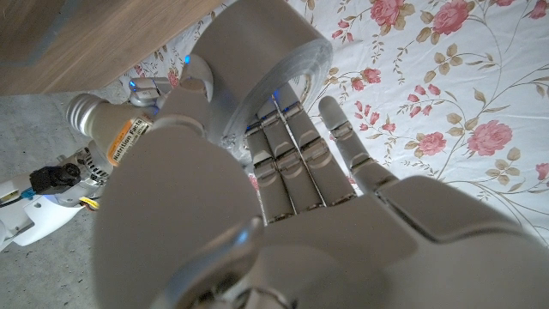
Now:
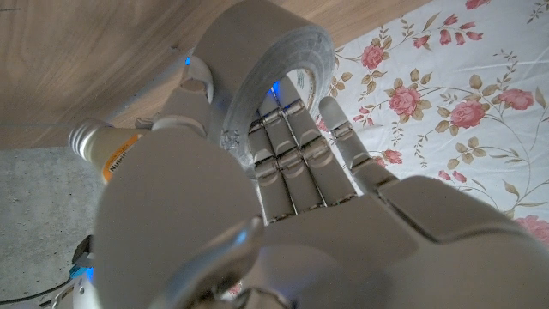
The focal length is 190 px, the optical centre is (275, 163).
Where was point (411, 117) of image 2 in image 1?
[392, 25]
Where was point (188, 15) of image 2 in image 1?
out of view
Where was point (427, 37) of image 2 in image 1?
out of view
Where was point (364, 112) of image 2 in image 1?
[342, 23]
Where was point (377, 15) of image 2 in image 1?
out of view
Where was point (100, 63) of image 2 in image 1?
out of view
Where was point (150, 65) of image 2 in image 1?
out of view
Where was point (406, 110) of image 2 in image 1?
[387, 17]
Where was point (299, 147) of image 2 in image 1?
moved
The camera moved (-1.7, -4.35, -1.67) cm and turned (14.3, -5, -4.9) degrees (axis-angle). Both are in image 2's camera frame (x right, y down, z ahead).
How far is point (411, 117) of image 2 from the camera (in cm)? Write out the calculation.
In image 1: (392, 25)
Lens distortion: small, but non-square pixels can throw off triangulation
Depth ~ 48.2 cm
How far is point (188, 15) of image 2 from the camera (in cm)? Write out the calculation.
In image 1: out of view, so can't triangulate
Depth ~ 26.0 cm
